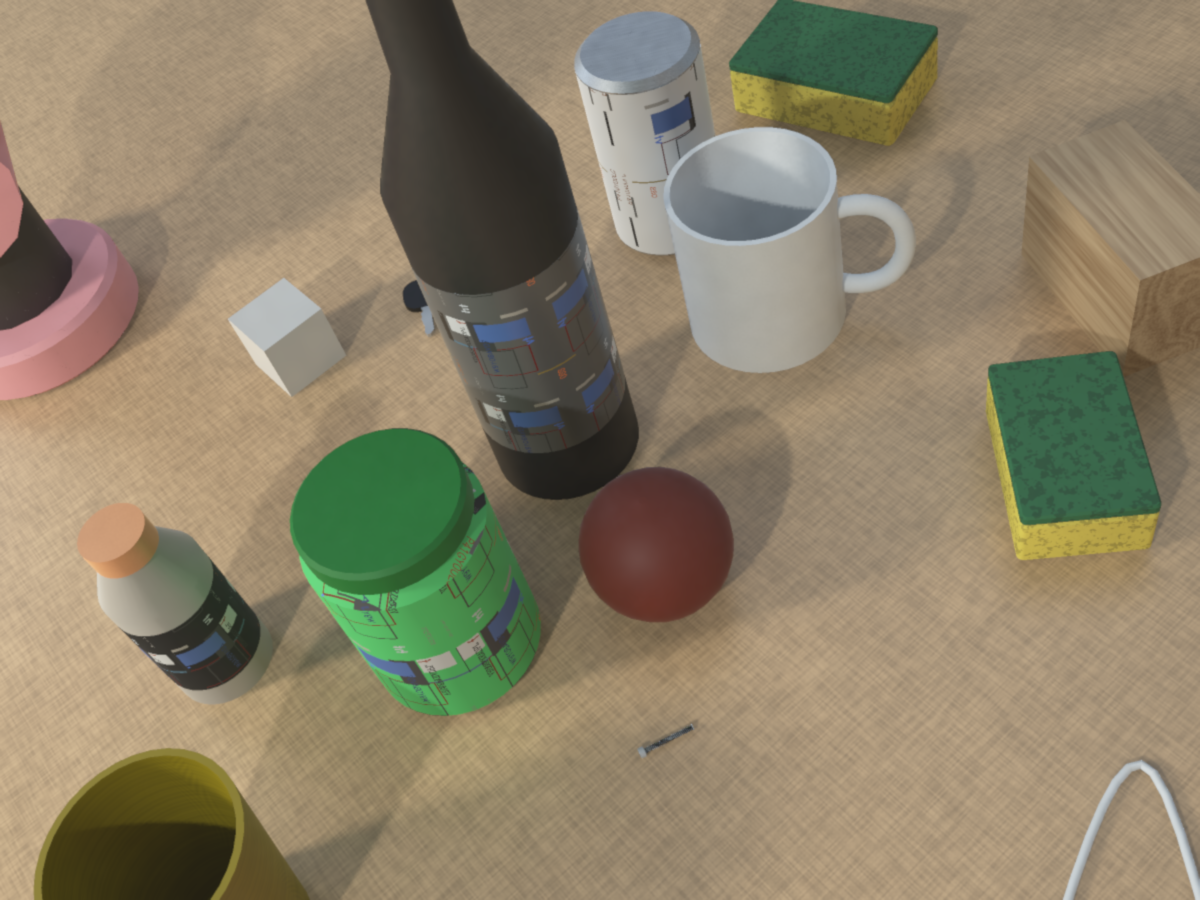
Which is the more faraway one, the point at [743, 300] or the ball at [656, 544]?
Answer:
the point at [743, 300]
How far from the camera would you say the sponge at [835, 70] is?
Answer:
approx. 74.7 cm
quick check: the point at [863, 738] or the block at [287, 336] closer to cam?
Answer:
the point at [863, 738]
